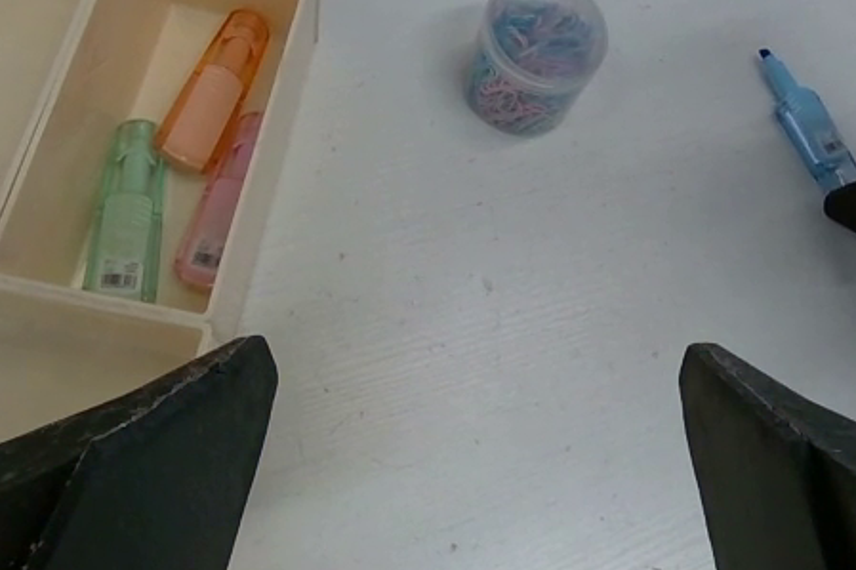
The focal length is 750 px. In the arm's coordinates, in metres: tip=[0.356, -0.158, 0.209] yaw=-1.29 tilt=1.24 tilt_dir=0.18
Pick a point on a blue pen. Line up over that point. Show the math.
Blue pen: at (805, 119)
Spot straight below the gripper: (374, 455)
Gap right in the picture ~ 0.226 m
Gap up in the picture ~ 0.187 m
Picture right, in the arm's axes = (cos(yaw), sin(yaw)) = (cos(-1.29), sin(-1.29)) = (0.277, -0.961)
Picture up, in the arm's axes = (-sin(yaw), cos(yaw)) = (0.961, 0.277)
Move = gap right * picture right + gap up * picture up = 0.226 * (0.277, -0.961) + 0.187 * (0.961, 0.277) = (0.242, -0.165) m
Target = tip + move = (0.356, -0.158) + (0.242, -0.165) = (0.598, -0.323) m
Distance to move = sqrt(0.242**2 + (-0.165)**2) = 0.293 m
Lined up already (within 0.02 m)? 0.293 >= 0.02, so no
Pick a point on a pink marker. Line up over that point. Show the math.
Pink marker: at (203, 246)
Spot straight below the gripper: (374, 455)
Gap right in the picture ~ -0.078 m
Gap up in the picture ~ 0.081 m
Picture right, in the arm's axes = (cos(yaw), sin(yaw)) = (cos(-1.29), sin(-1.29)) = (0.277, -0.961)
Picture up, in the arm's axes = (-sin(yaw), cos(yaw)) = (0.961, 0.277)
Move = gap right * picture right + gap up * picture up = -0.078 * (0.277, -0.961) + 0.081 * (0.961, 0.277) = (0.056, 0.097) m
Target = tip + move = (0.356, -0.158) + (0.056, 0.097) = (0.412, -0.061) m
Distance to move = sqrt(0.056**2 + 0.097**2) = 0.112 m
Lined up already (within 0.02 m)? 0.112 >= 0.02, so no
